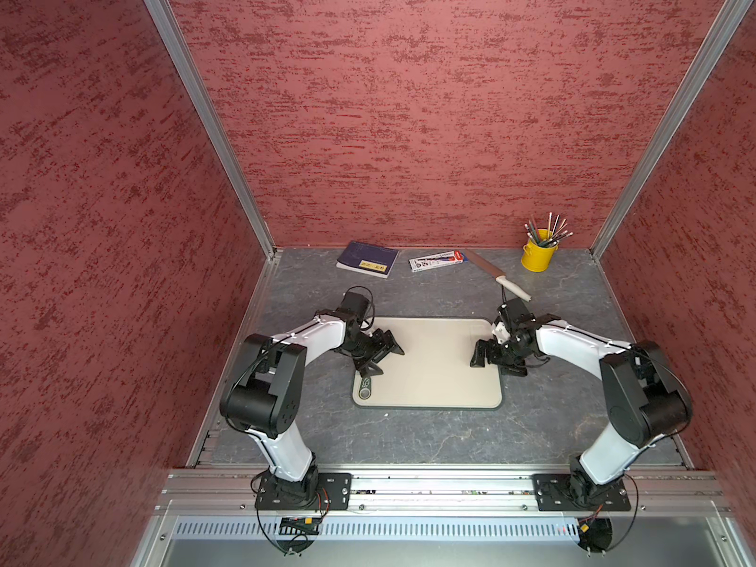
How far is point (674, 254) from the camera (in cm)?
90.1
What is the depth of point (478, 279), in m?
1.158
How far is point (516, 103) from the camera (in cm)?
87.0
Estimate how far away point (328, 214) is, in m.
1.158
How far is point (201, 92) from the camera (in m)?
0.834
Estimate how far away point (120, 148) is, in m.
0.643
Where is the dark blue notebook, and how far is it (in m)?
(376, 261), 1.182 m
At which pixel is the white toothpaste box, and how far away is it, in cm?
(420, 264), 117.3 cm
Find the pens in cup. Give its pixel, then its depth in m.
(554, 235), 1.112 m
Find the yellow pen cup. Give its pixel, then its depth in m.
(535, 257), 1.133 m
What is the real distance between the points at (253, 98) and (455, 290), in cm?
77.4
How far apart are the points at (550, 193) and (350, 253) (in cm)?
69.5
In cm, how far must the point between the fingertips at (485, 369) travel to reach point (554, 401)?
19.1
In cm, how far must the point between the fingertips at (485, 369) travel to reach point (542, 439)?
20.9
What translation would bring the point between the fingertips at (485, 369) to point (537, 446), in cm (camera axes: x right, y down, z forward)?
10.5, 15.8, -10.2
